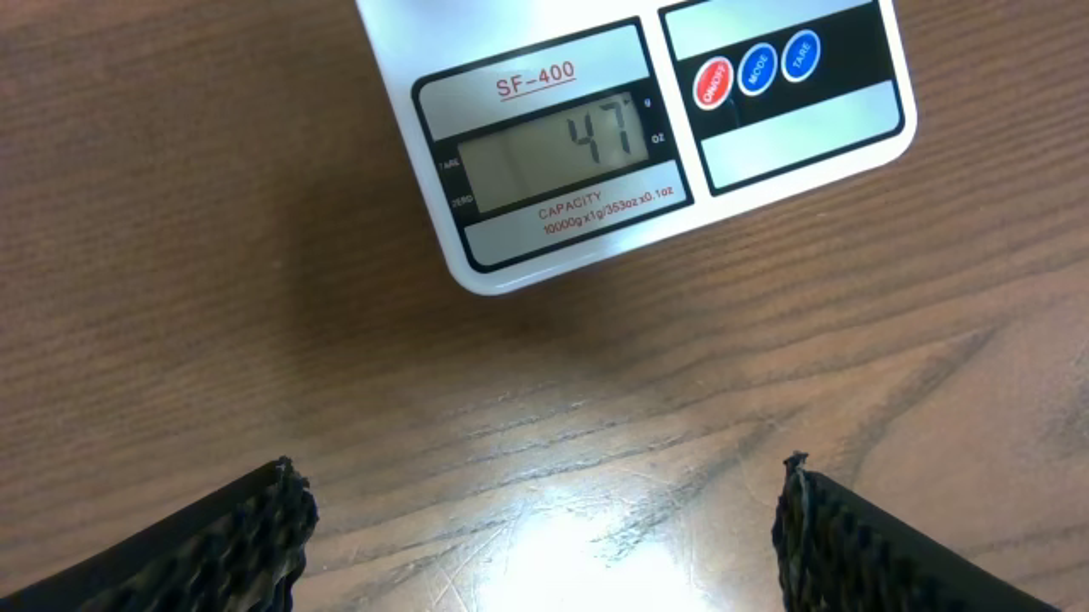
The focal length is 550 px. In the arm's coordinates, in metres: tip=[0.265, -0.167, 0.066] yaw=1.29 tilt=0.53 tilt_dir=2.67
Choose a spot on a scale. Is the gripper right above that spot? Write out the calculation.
Scale: at (618, 119)
Spot straight below the gripper: (517, 434)
Error right in the picture ~ 0.026 m
Error up in the picture ~ 0.091 m
Picture right, in the arm's axes = (cos(yaw), sin(yaw)) = (cos(1.29), sin(1.29)) = (0.277, 0.961)
Picture up, in the arm's axes = (-sin(yaw), cos(yaw)) = (-0.961, 0.277)
Move = error right * picture right + error up * picture up = 0.026 * (0.277, 0.961) + 0.091 * (-0.961, 0.277) = (-0.080, 0.050) m
Goal = tip + move = (0.265, -0.167) + (-0.080, 0.050) = (0.185, -0.117) m
Distance to move = sqrt((-0.080)**2 + 0.050**2) = 0.094 m
Lined up (within 0.02 m)? 0.094 >= 0.02, so no
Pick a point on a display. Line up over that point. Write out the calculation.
Display: at (584, 141)
Spot straight below the gripper: (517, 434)
Error right in the picture ~ 0.016 m
Error up in the picture ~ 0.084 m
Picture right, in the arm's axes = (cos(yaw), sin(yaw)) = (cos(1.29), sin(1.29)) = (0.277, 0.961)
Picture up, in the arm's axes = (-sin(yaw), cos(yaw)) = (-0.961, 0.277)
Move = error right * picture right + error up * picture up = 0.016 * (0.277, 0.961) + 0.084 * (-0.961, 0.277) = (-0.076, 0.039) m
Goal = tip + move = (0.265, -0.167) + (-0.076, 0.039) = (0.189, -0.128) m
Distance to move = sqrt((-0.076)**2 + 0.039**2) = 0.085 m
Lined up already (within 0.02 m)? 0.085 >= 0.02, so no
